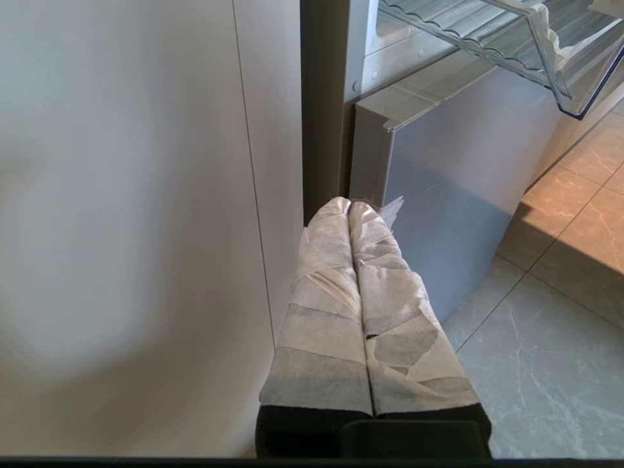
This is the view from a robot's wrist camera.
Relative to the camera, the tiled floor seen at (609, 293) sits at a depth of 124.7 cm.
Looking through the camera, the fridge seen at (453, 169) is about 56.8 cm away.
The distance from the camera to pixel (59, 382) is 38.2 cm.
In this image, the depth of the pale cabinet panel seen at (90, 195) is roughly 30.4 cm.
